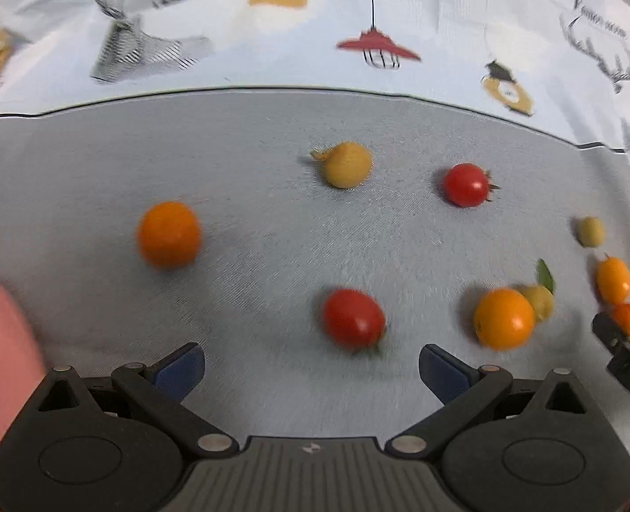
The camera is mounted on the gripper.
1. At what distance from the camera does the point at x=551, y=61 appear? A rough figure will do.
That's 28 centimetres.
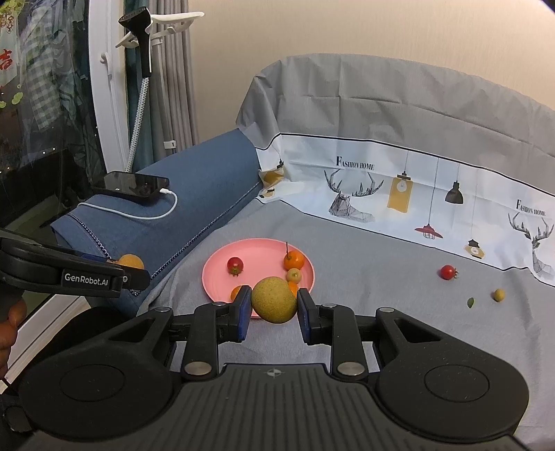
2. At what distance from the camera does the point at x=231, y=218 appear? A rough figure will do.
That's 65 centimetres.
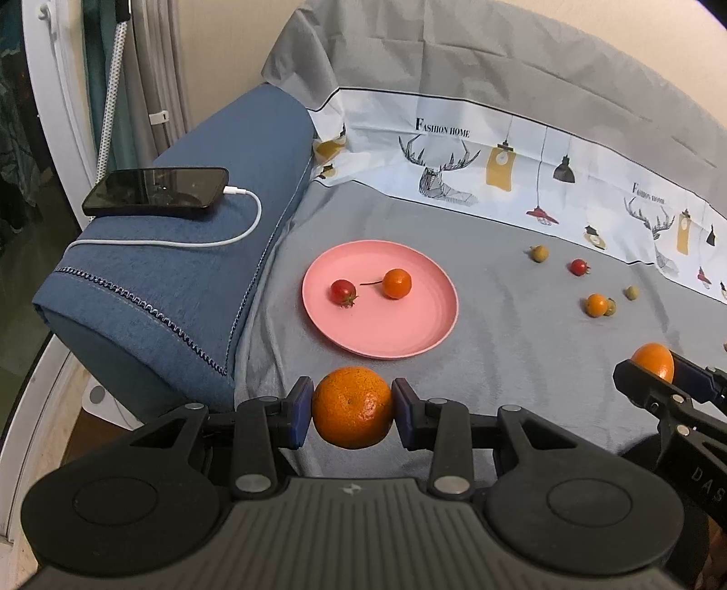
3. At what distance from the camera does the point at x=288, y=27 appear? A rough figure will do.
That's 53 centimetres.
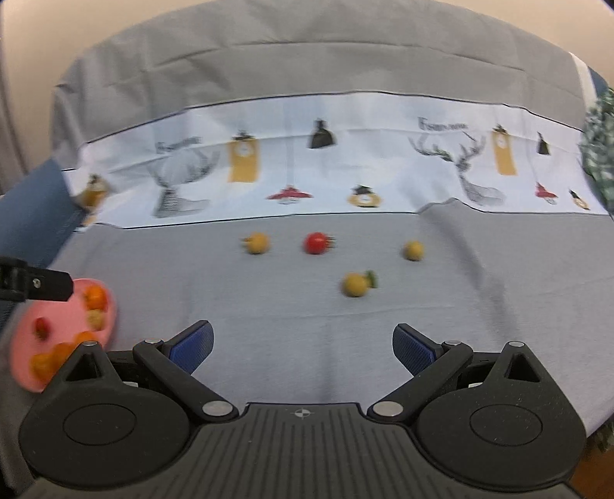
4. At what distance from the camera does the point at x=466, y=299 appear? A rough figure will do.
That's 32 centimetres.
